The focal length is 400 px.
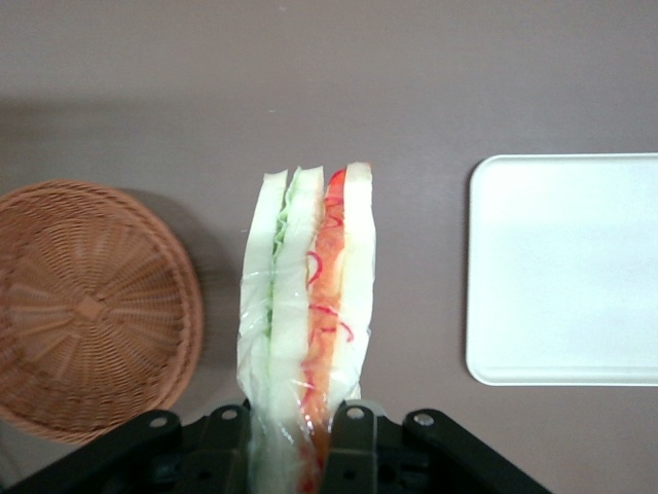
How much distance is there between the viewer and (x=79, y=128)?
465 mm

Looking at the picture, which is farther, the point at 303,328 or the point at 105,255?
the point at 105,255

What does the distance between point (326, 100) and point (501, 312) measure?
0.316 meters

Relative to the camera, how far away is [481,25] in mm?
436

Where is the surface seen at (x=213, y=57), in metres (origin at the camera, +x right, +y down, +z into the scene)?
(-0.135, -0.222, 0.451)

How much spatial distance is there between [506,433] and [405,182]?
0.325 metres

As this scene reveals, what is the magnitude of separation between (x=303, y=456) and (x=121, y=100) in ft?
1.592

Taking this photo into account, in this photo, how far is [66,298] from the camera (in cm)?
46.7

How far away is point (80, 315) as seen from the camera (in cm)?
46.9

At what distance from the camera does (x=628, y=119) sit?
0.438 m

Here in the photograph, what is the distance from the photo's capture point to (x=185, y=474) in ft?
0.278

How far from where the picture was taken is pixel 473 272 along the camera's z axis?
0.458 meters

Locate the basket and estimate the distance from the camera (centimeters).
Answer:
(87, 310), 46.7 centimeters

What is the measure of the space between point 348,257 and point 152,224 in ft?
1.110

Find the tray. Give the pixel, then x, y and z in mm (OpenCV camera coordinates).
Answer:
(571,268), at (274, 18, 454)

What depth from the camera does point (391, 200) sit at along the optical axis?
0.459 meters

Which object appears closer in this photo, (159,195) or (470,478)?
(470,478)

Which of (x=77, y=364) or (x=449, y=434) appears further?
(x=77, y=364)

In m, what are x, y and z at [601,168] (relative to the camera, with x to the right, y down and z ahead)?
(0.301, -0.094, 0.442)
